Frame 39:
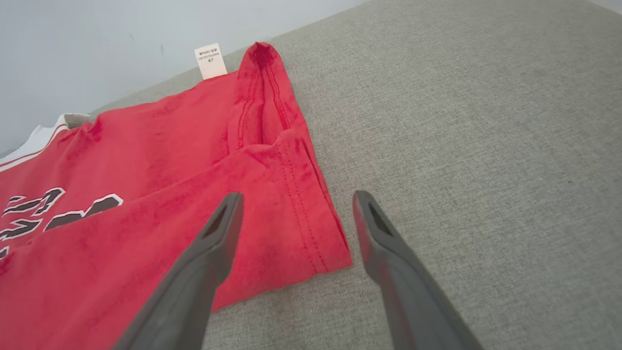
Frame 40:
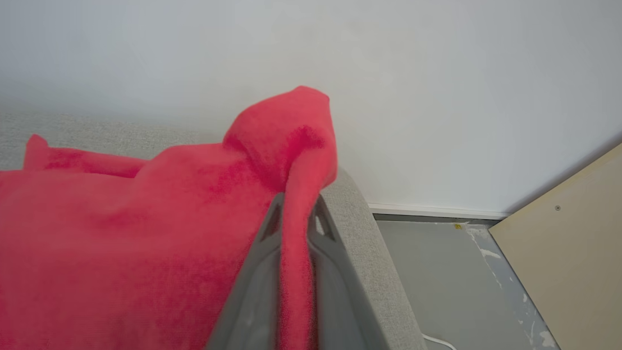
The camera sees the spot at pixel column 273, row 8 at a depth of thirty-one centimetres.
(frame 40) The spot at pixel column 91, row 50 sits thirty centimetres from the camera.
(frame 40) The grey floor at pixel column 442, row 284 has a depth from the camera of sixty-six centimetres.
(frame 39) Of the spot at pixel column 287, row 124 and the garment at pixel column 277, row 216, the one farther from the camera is the spot at pixel column 287, row 124.
